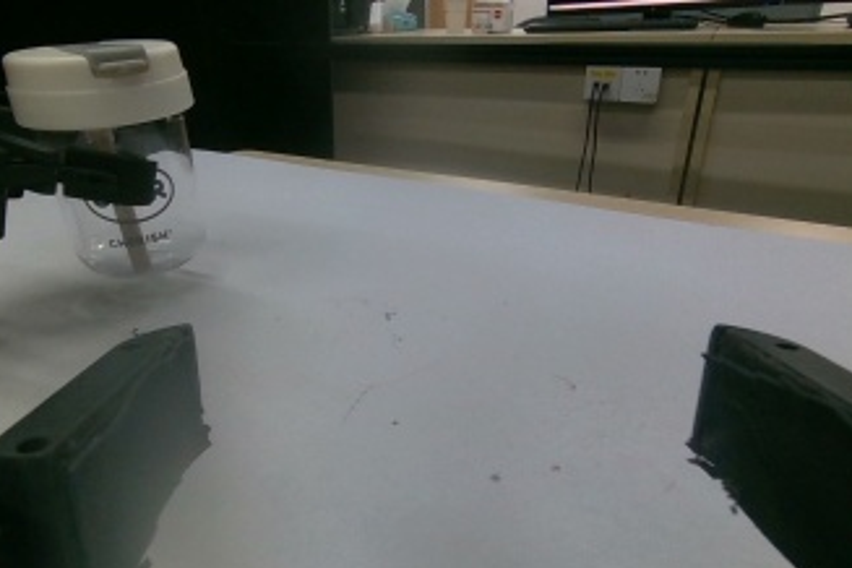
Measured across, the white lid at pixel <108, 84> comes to 3 centimeters.
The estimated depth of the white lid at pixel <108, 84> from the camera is 26 centimeters.
